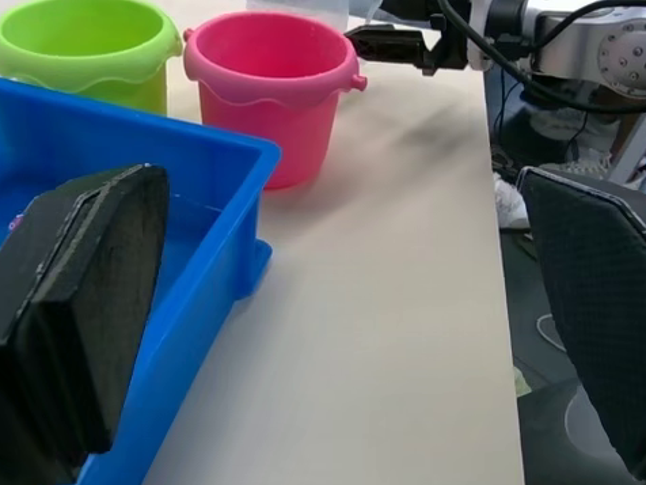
### What's the camera's distance to the point at (265, 454), in millimetres?
239 mm.

### Is the point at (498, 368) in excess of 200 mm from the lens? (Y/N)
Y.

### Is the point at (68, 379) farther from the camera than the point at (149, 131), or is it the other way around?
The point at (149, 131).

### Next: the point at (417, 394) or the point at (120, 88), which is closer to the camera?
The point at (417, 394).

### Does the point at (94, 413) lie beyond 40 mm of the camera? (Y/N)
Y.

### how far between the point at (120, 88) and the point at (149, 131)
Give it in millimetres.
60 mm.

